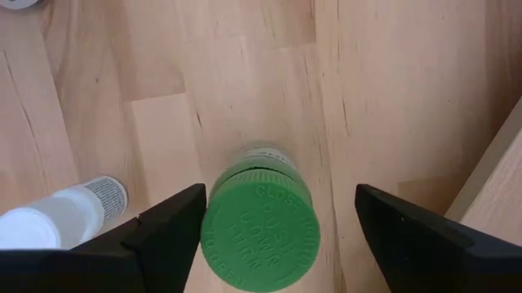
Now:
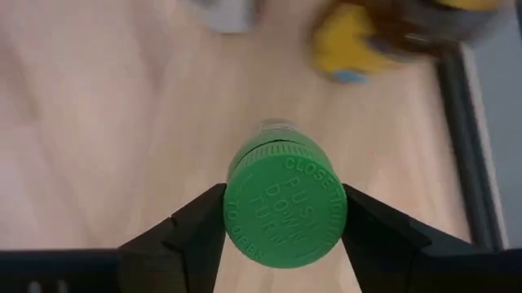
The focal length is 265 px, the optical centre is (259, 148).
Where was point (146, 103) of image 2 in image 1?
[460, 37]
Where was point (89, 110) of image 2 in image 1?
[375, 33]
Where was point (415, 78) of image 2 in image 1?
out of view
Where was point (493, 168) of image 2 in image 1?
out of view
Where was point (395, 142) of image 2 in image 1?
out of view
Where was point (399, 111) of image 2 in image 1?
out of view
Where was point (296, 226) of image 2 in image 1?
moved
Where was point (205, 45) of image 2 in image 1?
out of view
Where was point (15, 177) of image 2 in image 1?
[246, 115]
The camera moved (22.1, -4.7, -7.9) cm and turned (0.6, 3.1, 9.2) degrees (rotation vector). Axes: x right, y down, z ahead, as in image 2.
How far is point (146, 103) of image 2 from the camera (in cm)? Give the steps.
In image 1: (460, 37)
Lens distortion: small
With the camera's turn undone = (460, 37) rotated by (-0.6, -3.1, -9.2) degrees = (419, 16)
Parallax in x = 419 - 146 = 273 px
Pixels from centre = 419 - 259 = 160 px
Depth = (focal length · move right - pixels from centre · move ahead) / parallax = (265 · 22.1 - 160 · (-7.9)) / 273 = (5856.5 - (-1264)) / 273 = 7120.5 / 273 = 26.1 cm
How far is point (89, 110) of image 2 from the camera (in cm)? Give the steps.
In image 1: (375, 33)
Lens distortion: small
With the camera's turn undone = (375, 33) rotated by (-0.6, -3.1, -9.2) degrees = (339, 23)
Parallax in x = 339 - 89 = 250 px
Pixels from centre = 339 - 259 = 80 px
Depth = (focal length · move right - pixels from centre · move ahead) / parallax = (265 · 22.1 - 80 · (-7.9)) / 250 = (5856.5 - (-632)) / 250 = 6488.5 / 250 = 26.0 cm
